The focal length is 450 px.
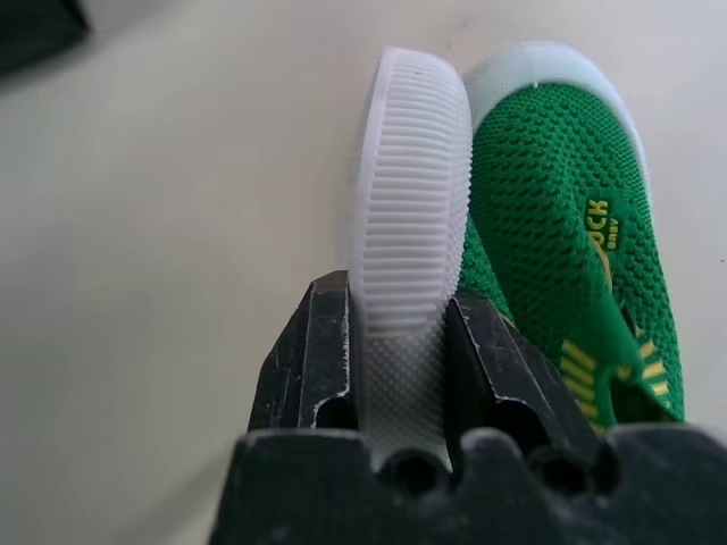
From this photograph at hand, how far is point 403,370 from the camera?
0.08 metres

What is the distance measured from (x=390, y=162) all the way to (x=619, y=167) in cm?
8.0

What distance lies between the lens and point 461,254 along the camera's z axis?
8.6 cm

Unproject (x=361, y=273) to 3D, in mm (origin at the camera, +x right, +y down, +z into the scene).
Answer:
(1, 0, 78)

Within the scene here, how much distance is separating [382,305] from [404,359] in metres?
0.01

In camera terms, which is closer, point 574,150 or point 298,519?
point 298,519

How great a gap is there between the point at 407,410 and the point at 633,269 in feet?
0.25

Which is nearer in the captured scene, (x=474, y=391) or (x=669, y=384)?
(x=474, y=391)

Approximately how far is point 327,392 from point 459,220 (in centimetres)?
4.2

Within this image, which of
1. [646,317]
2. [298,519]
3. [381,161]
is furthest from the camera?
[646,317]

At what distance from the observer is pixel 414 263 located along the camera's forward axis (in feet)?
0.26

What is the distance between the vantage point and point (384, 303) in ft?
0.26

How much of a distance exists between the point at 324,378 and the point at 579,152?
3.88 inches

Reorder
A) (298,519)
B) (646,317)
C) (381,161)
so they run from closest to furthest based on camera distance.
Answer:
(298,519)
(381,161)
(646,317)

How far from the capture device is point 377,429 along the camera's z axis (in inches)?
3.11

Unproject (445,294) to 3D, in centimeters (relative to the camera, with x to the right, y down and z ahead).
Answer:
(1.5, 0.4, 7.9)

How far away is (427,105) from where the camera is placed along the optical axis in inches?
3.42

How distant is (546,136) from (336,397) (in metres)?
0.10

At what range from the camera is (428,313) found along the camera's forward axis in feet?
0.26

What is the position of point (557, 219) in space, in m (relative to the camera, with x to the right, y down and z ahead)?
(0.048, -0.012, 0.108)

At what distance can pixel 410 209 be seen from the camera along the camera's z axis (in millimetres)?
79

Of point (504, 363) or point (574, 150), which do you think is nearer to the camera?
point (504, 363)

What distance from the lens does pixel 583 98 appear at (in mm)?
132
